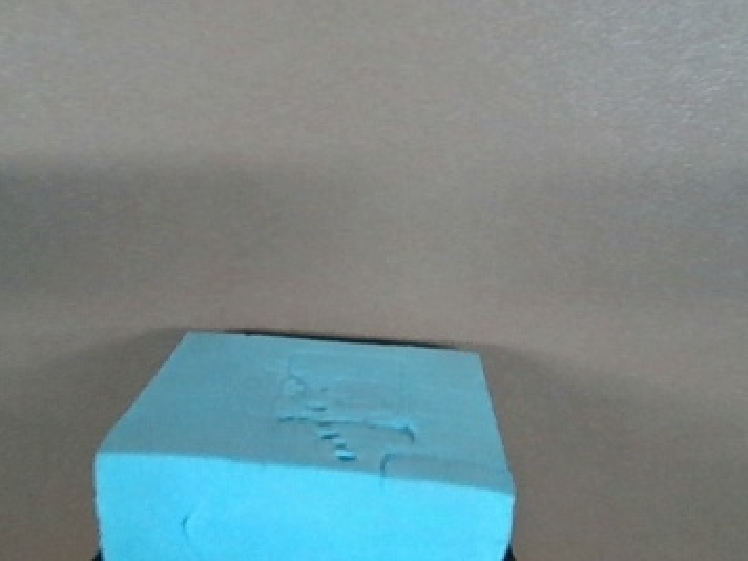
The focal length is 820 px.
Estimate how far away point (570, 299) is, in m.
0.180
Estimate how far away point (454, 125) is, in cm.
17.5
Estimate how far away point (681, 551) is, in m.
0.187
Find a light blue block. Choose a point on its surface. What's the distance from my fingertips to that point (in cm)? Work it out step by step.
Where the fingertips would meet: at (313, 526), depth ~ 16.4 cm
Light blue block: at (307, 494), depth ~ 11.5 cm
Ahead = object depth - fingertip depth = 11.5 - 16.4 = -4.9 cm
Right of the fingertips ~ 0.2 cm
Down from the fingertips ~ -2.2 cm
Distance = sqrt(ahead**2 + right**2 + down**2) = sqrt((-4.9)**2 + 0.2**2 + (-2.2)**2) = 5.4 cm
